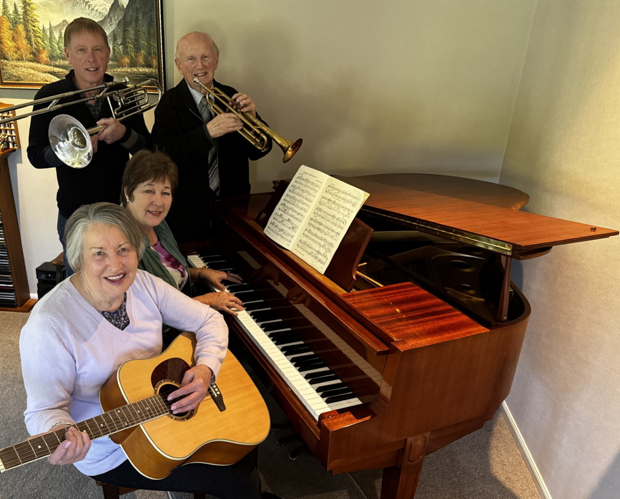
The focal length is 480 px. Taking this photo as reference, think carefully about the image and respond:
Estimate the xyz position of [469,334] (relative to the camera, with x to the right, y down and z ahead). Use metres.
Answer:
(0.53, 0.28, 1.58)

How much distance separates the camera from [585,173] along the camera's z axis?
231cm

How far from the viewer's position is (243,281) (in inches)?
92.7

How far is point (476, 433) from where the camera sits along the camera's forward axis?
2.70m

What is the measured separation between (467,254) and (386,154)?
49.7 inches

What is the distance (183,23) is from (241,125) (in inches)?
40.3

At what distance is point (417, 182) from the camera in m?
2.74

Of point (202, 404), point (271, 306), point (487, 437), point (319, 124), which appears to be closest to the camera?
point (202, 404)

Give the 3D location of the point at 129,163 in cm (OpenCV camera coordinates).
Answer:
(-79, -38, 210)

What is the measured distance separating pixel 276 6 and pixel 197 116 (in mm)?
942

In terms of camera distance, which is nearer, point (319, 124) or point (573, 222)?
point (573, 222)

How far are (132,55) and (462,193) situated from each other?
7.16 feet

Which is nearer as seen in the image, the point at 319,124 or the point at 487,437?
the point at 487,437

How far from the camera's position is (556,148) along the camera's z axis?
2627 millimetres

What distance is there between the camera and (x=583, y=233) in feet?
5.48

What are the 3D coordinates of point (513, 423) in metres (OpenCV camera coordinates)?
(1.19, 1.01, 2.78)

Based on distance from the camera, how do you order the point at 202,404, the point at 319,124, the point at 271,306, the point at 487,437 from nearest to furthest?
the point at 202,404, the point at 271,306, the point at 487,437, the point at 319,124

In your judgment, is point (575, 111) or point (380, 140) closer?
point (575, 111)

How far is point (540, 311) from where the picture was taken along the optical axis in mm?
2637

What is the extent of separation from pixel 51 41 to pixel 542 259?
3.21 m

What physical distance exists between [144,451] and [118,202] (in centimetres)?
157

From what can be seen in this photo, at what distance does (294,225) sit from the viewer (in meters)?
2.08

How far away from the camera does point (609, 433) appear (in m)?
1.98
